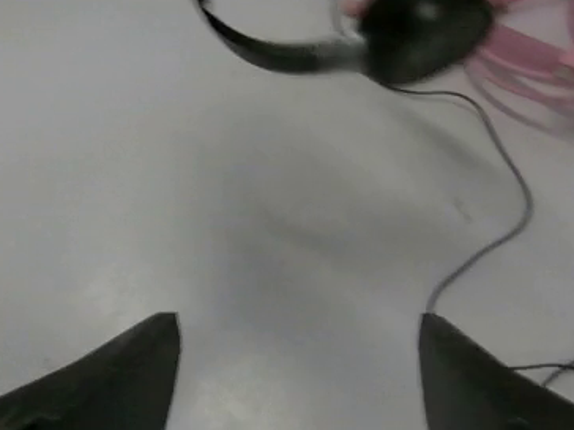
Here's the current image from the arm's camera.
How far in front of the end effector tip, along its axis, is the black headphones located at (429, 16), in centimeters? Approx. 19.2 cm
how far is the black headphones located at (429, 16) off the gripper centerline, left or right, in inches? Right 2.2 in
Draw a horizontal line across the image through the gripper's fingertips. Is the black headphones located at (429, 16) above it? Yes
